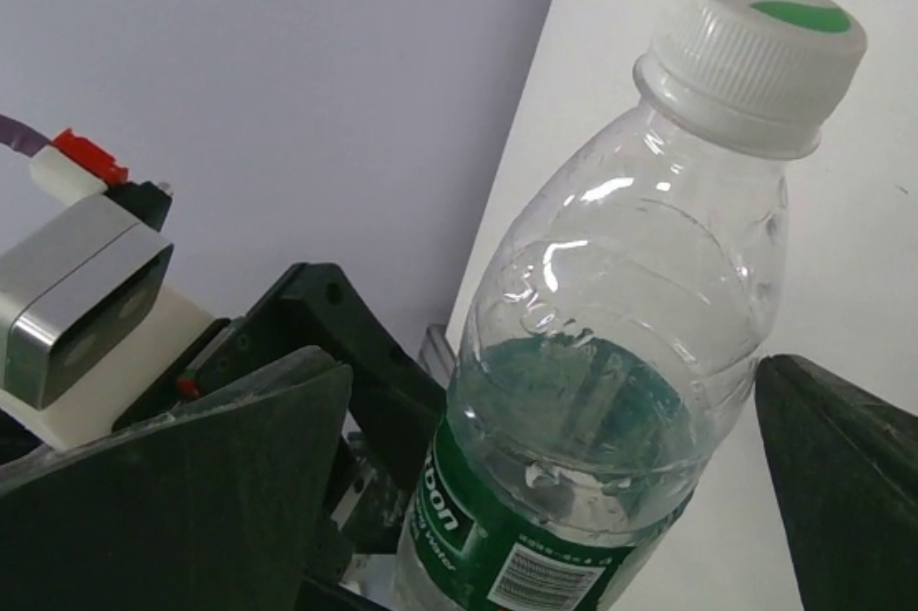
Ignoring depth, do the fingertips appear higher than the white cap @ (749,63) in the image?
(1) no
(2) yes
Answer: 1
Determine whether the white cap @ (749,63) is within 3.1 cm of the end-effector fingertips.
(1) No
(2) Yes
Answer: 1
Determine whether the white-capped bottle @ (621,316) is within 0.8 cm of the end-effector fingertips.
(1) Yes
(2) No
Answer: 2
